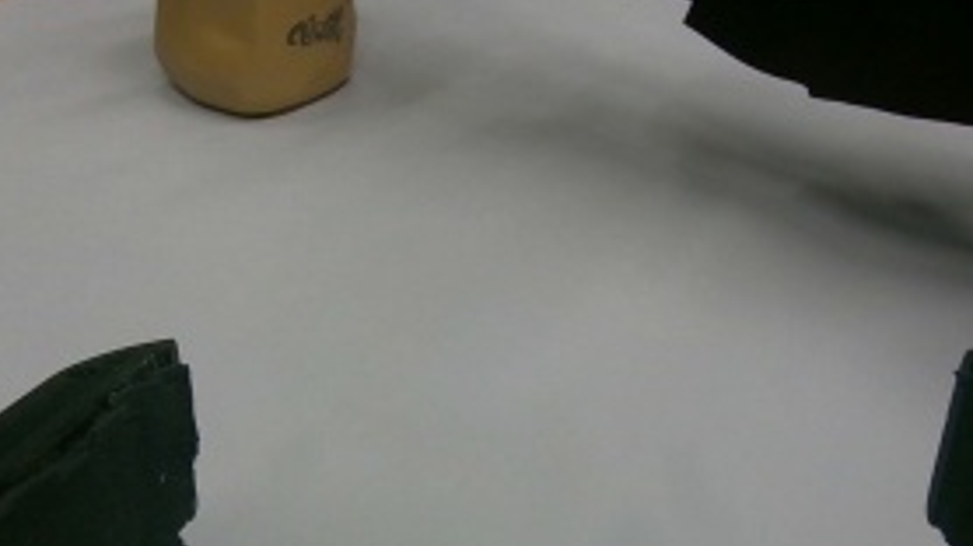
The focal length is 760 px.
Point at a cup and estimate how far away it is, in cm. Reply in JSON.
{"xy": [257, 22], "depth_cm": 28.3}
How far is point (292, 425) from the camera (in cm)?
19.5
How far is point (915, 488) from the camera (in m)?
0.21
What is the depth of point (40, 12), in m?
0.36
